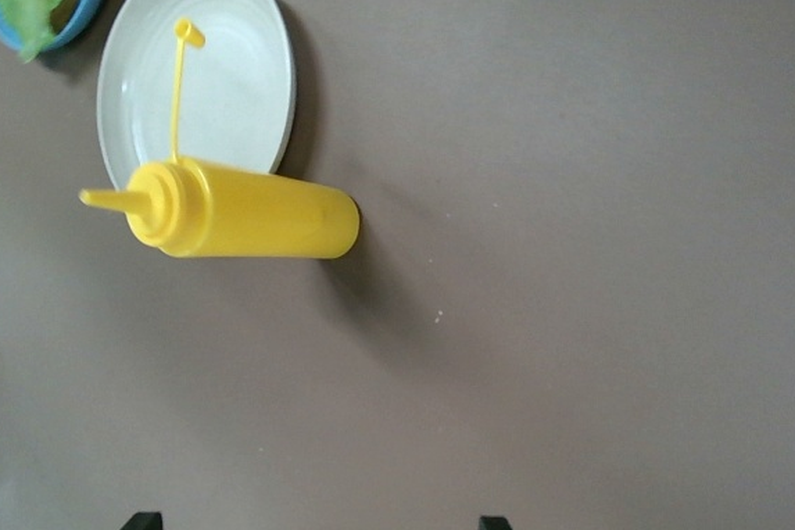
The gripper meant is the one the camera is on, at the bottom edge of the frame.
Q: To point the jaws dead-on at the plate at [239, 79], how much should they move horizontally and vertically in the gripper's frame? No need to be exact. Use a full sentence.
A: The horizontal and vertical correction to target the plate at [239, 79] is 3 inches to the left and 9 inches up.
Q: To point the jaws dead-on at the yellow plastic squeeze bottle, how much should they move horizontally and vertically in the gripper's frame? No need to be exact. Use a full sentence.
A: The horizontal and vertical correction to target the yellow plastic squeeze bottle is 3 inches to the left and 4 inches up.
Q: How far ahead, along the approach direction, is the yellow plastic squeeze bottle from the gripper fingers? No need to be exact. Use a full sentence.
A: To be level with the yellow plastic squeeze bottle, the gripper must still advance 3 inches.
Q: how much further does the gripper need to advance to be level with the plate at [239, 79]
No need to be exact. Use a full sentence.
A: Along the gripper's pointing direction, the plate at [239, 79] lies ahead of the fingertips by 10 inches.
